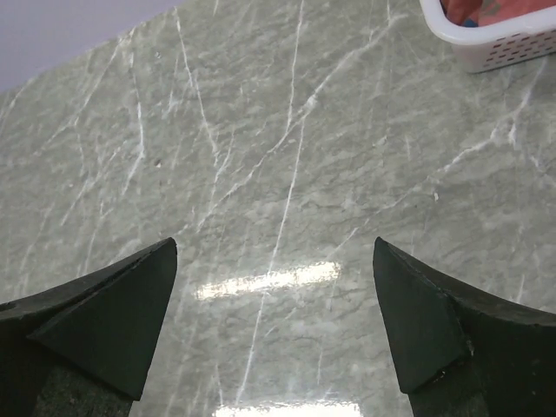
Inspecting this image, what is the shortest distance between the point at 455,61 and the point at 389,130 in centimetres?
10.3

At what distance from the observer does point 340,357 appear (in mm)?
330

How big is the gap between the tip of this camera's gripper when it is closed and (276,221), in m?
0.245

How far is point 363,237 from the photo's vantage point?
13.90 inches

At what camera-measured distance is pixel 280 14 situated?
47.7 cm

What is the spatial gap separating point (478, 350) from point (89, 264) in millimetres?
529

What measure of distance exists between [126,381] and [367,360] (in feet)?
0.877

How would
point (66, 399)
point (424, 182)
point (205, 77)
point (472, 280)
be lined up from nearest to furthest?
1. point (66, 399)
2. point (472, 280)
3. point (424, 182)
4. point (205, 77)

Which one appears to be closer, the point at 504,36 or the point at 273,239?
the point at 504,36

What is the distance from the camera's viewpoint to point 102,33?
0.608 meters

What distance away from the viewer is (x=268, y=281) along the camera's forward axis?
379 mm

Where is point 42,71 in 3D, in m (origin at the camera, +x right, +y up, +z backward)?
(-0.482, 0.268, -0.670)

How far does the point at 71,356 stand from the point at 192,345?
34.3 centimetres

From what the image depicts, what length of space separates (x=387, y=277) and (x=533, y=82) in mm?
327

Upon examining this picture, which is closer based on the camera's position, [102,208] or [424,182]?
[424,182]

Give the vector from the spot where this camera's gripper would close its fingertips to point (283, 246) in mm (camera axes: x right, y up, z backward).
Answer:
(4, -26, -234)

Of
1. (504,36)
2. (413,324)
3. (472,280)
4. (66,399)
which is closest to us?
(66,399)

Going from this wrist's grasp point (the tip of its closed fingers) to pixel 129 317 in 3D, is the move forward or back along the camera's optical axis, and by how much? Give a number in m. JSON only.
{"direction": "back", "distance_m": 0.043}

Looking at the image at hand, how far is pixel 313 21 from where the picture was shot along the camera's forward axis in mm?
452

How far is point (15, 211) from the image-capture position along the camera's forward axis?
584mm

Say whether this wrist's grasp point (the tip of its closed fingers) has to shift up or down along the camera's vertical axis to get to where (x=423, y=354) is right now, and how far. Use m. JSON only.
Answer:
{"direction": "down", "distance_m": 0.023}

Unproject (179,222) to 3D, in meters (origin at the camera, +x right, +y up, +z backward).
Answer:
(-0.138, -0.021, -0.446)

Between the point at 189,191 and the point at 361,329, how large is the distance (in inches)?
10.75

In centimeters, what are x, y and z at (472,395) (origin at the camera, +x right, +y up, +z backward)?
(4.0, -4.0, -7.2)

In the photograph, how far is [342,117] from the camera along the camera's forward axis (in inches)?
15.67

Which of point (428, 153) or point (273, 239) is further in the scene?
point (273, 239)

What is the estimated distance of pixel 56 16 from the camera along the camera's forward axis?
22.43 inches
